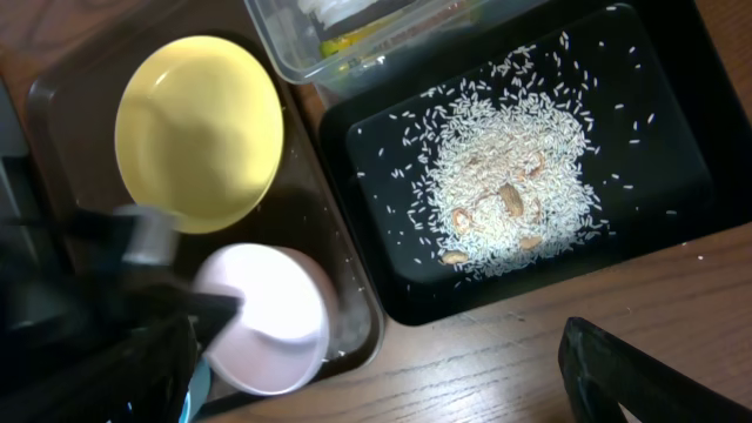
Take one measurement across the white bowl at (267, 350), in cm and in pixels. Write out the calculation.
Actual size ≈ 12.0 cm
Edges: (266, 246), (266, 394)
Size in pixels = 394 - 246 = 148 px
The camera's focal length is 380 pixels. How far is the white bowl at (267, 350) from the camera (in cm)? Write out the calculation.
Depth = focal length * actual size / size in pixels = 380 * 12.0 / 148 = 30.8 cm
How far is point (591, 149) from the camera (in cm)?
29.4
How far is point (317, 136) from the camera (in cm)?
34.7
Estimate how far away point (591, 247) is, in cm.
29.6
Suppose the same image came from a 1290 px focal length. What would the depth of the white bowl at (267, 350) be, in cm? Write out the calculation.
Depth = focal length * actual size / size in pixels = 1290 * 12.0 / 148 = 104.6 cm
